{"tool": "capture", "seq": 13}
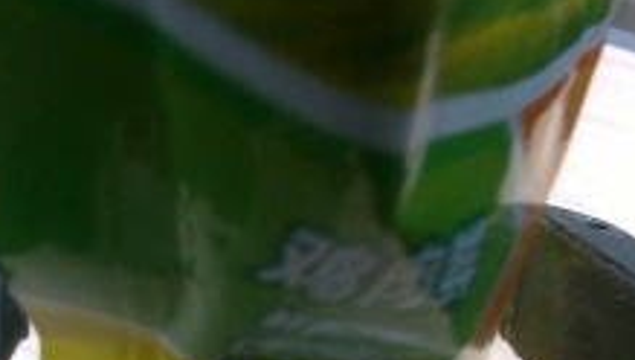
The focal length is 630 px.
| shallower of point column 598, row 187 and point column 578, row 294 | Point column 578, row 294 |
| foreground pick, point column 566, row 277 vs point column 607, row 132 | Point column 566, row 277 |
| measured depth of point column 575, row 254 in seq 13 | 8.9cm |
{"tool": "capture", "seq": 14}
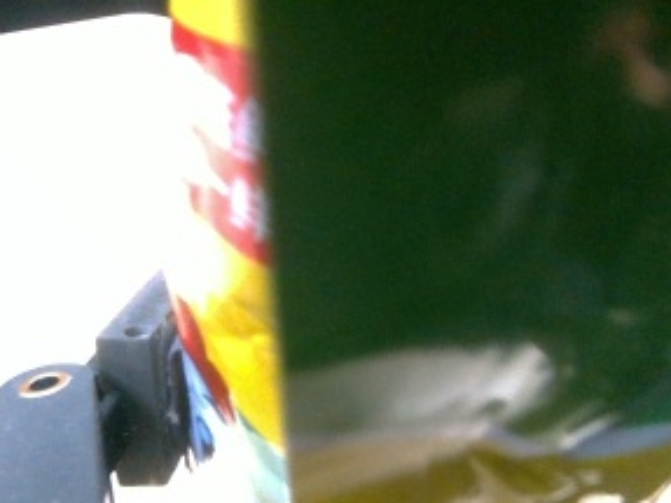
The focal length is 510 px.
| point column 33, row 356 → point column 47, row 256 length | 6.4cm |
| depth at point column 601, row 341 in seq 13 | 8.5cm |
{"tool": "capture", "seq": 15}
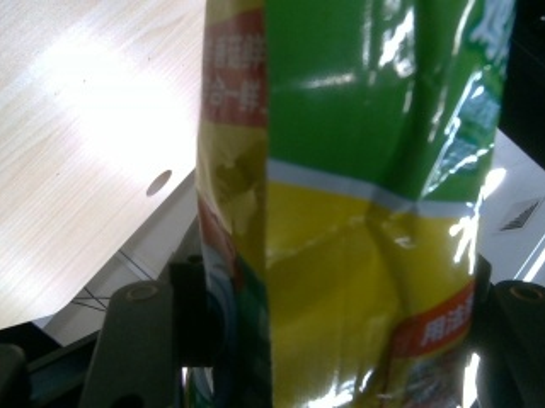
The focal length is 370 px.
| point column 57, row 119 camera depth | 27.2cm |
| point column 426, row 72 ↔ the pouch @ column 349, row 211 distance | 2.4cm |
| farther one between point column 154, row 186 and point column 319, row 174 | Point column 154, row 186 |
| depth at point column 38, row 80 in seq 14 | 42.4cm |
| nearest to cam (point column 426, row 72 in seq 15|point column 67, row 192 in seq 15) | Point column 426, row 72 in seq 15 |
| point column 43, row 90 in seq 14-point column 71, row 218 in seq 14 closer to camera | Point column 71, row 218 in seq 14 |
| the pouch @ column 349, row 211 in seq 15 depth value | 6.1cm |
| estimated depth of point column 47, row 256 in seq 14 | 22.7cm |
